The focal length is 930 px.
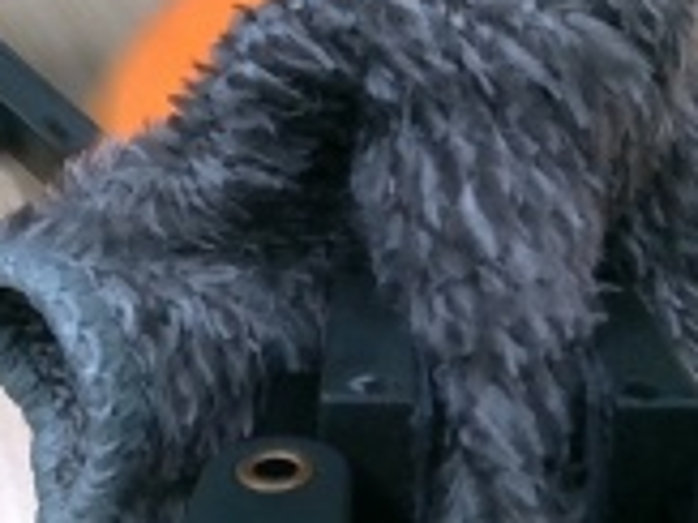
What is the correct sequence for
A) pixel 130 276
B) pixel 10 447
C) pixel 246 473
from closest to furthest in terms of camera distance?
pixel 246 473 < pixel 130 276 < pixel 10 447

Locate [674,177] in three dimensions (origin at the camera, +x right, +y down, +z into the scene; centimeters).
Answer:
(3.3, -0.8, 9.3)

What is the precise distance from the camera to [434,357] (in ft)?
0.260

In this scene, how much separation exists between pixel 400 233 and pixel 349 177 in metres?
0.012

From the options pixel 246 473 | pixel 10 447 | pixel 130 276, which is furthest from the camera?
pixel 10 447

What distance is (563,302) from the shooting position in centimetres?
7.9

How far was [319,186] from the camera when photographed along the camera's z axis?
9.3cm

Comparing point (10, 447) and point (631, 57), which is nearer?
point (631, 57)

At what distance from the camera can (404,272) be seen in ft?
0.268

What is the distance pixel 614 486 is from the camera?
0.238ft

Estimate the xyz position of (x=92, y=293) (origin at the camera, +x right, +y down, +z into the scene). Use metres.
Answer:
(-0.024, 0.003, 0.089)

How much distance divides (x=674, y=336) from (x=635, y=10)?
0.034m

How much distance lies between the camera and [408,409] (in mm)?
71

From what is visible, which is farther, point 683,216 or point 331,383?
point 683,216

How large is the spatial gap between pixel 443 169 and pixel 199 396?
0.032 m

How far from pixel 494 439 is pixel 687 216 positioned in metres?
0.035

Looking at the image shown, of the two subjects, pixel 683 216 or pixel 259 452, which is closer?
pixel 259 452

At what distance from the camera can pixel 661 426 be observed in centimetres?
7.1

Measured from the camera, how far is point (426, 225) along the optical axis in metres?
0.080

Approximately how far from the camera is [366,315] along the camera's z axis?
83 millimetres

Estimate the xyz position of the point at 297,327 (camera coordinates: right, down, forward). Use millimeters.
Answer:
(-5, 6, 92)

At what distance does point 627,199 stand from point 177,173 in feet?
0.147
